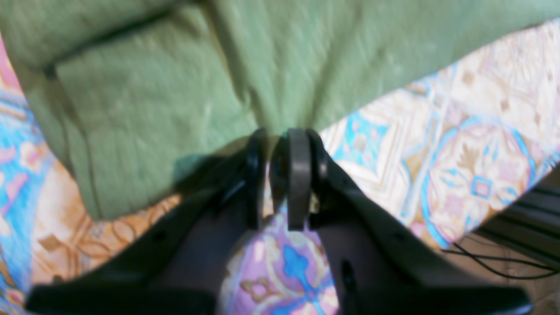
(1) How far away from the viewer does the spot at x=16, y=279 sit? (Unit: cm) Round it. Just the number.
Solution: 10
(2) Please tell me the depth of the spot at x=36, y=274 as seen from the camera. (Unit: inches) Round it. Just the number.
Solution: 4
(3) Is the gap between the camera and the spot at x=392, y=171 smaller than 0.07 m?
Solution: no
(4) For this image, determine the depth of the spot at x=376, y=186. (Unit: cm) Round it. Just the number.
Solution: 12
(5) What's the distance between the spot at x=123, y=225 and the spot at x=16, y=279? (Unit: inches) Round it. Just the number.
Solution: 2
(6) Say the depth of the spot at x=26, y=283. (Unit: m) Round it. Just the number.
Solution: 0.10
